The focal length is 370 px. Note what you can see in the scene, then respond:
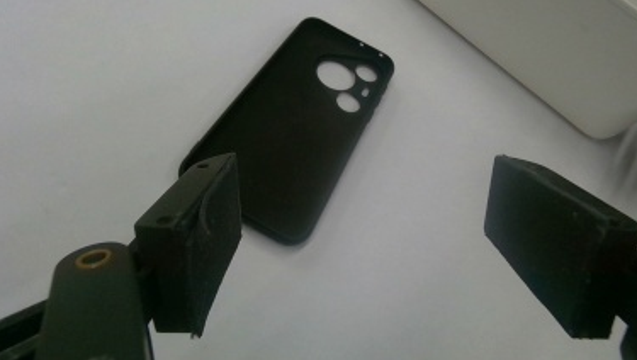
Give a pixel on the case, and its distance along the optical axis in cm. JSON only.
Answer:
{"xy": [294, 140], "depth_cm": 22.9}

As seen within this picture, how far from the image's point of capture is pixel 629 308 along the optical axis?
6.6cm

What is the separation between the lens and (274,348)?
17.4 cm

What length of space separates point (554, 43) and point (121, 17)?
12.54 inches

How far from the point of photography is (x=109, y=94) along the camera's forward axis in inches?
8.47

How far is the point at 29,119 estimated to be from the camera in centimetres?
19.6

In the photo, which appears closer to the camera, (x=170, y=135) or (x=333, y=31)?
(x=170, y=135)

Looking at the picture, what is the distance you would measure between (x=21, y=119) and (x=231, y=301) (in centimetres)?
14.6

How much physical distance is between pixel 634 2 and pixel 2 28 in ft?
1.521

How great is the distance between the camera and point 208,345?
0.550 ft

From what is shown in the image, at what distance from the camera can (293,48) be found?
0.878 ft

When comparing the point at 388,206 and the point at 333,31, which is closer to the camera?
the point at 388,206

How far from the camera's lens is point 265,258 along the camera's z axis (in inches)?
7.59

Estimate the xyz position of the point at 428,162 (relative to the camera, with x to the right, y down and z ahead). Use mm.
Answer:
(76, -12, 253)

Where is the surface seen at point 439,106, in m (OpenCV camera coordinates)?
(0.093, -0.057, 0.283)

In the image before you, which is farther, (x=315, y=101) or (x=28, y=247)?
(x=315, y=101)

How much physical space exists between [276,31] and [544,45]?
21.3 cm

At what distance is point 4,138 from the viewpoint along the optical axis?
188 mm
